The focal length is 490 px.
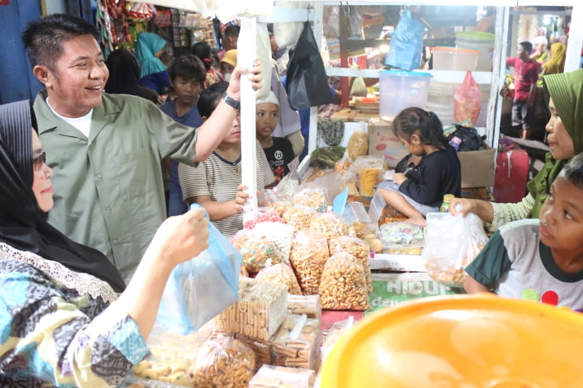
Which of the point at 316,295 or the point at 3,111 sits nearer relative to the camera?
the point at 3,111

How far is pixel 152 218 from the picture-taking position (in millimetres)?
2226

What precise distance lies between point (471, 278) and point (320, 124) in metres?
2.94

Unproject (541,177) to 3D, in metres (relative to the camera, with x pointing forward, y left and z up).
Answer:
(2.21, -1.16, 0.08)

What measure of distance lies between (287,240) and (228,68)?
3671 mm

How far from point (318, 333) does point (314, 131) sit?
3.05 meters

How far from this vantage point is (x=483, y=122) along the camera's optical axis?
4.31 meters

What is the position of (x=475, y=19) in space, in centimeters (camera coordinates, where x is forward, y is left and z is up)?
(700, -271, 257)

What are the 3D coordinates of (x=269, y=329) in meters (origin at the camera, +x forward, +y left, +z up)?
(1.31, 0.06, -0.36)

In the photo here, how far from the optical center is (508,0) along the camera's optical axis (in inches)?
79.9

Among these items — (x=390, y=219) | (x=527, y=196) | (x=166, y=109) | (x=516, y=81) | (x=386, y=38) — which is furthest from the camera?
(x=516, y=81)

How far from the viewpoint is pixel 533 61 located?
8.91 m

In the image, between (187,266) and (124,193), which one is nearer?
(187,266)

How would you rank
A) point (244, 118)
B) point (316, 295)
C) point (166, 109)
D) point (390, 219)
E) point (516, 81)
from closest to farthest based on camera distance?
point (316, 295)
point (244, 118)
point (390, 219)
point (166, 109)
point (516, 81)

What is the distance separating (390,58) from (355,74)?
12.9 inches

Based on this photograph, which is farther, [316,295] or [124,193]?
[124,193]

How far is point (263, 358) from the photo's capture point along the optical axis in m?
1.32

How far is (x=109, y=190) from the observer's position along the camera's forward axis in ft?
6.91

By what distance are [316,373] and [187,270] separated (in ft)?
1.44

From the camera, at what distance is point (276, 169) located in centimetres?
366

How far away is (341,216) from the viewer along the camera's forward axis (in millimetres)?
2305

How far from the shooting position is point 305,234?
6.67ft

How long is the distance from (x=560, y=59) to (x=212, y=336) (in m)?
9.02
